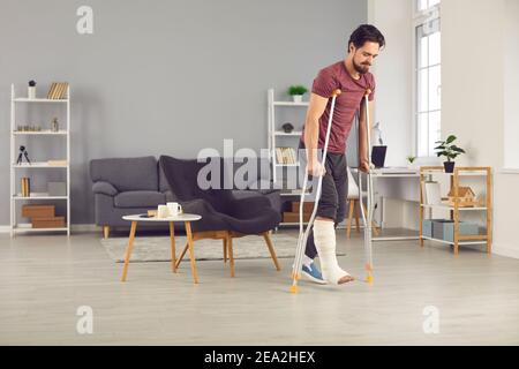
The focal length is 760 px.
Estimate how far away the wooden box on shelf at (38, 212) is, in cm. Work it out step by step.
Opposite edges: (22, 211), (55, 211)
Actual span ≈ 37.0 cm
Span in pixels = 55 − 22 = 33 px
Distance from the camera = focal length × actual span ÷ span in pixels = 760 × 37.0 ÷ 33 = 852.1 cm
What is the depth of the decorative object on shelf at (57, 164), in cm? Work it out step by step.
Opposite edges: (47, 163), (67, 163)
Actual span ≈ 21.8 cm
Span in pixels = 67 − 47 = 20 px
Distance from the camera = focal length × actual span ÷ span in pixels = 760 × 21.8 ÷ 20 = 828.4 cm
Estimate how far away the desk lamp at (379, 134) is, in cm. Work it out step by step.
Opposite edges: (376, 122), (379, 145)
Actual span ≈ 26.7 cm
Span in pixels = √((379 − 376)² + (145 − 122)²) = 23 px
Distance from the camera = focal length × actual span ÷ span in pixels = 760 × 26.7 ÷ 23 = 882.3 cm
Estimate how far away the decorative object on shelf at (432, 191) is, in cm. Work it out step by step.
Opposite edges: (432, 180), (432, 204)
Actual span ≈ 21.8 cm
Span in pixels = 204 − 180 = 24 px
Distance from the camera = focal length × actual span ÷ span in pixels = 760 × 21.8 ÷ 24 = 690.3 cm
